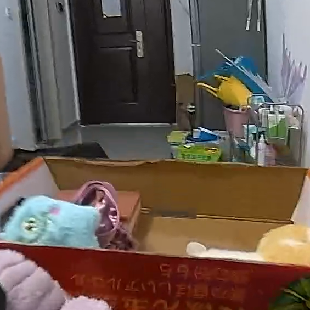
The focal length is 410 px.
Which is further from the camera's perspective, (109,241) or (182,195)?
(182,195)

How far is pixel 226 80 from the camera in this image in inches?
105.86

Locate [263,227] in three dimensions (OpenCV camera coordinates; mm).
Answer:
(127, 77, 458)

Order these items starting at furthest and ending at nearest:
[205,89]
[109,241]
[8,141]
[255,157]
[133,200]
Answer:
[205,89], [255,157], [8,141], [133,200], [109,241]

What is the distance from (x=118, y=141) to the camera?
412.7cm

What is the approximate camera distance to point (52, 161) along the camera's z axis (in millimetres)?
495

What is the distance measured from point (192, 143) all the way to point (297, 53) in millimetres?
1092

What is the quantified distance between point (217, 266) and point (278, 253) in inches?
2.82

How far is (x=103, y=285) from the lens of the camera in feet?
0.882

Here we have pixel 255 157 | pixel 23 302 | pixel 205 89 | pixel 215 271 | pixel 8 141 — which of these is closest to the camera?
pixel 23 302

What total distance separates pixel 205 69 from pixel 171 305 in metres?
2.866

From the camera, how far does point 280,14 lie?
2391mm

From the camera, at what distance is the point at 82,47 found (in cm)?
471.0

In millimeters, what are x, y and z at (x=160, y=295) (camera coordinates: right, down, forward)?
(5, 94, 265)

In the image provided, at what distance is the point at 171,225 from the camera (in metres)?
0.460

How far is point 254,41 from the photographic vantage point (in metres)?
2.911

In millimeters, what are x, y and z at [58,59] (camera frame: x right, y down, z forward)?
(-1006, -1079, 4362)

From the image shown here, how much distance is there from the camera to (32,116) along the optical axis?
3639 millimetres

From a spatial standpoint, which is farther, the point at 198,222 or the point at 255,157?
the point at 255,157

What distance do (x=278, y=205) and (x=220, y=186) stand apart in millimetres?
73

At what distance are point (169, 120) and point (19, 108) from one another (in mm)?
2025

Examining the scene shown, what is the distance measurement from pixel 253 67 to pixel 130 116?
2.434m

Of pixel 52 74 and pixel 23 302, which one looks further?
pixel 52 74
